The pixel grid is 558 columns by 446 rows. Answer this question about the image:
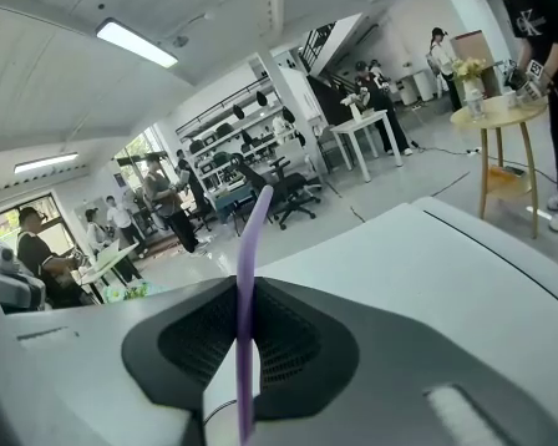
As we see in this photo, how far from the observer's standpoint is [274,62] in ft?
8.629

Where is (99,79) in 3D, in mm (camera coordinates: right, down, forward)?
(-2262, -1760, 1309)

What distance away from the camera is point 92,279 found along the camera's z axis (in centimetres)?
127.7

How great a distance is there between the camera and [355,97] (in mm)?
2018

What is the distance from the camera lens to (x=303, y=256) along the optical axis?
18.58 inches

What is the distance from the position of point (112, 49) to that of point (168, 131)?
3.271 m

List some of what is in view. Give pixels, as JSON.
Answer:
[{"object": "thin purple plastic straw", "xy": [244, 272]}]

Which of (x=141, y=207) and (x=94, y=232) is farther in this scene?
(x=141, y=207)

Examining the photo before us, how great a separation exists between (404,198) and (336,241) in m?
1.672

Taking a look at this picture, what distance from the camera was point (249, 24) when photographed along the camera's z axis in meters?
1.981

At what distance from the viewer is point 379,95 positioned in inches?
87.06

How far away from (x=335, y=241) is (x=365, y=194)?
188.4cm

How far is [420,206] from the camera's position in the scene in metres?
0.389

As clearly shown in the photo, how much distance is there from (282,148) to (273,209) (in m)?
0.925

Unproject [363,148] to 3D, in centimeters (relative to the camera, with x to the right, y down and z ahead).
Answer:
(171.6, -141.5, 350.9)

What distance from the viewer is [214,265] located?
2329 millimetres

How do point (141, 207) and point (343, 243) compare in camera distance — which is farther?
point (141, 207)

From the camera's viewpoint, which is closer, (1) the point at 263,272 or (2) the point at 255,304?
(2) the point at 255,304
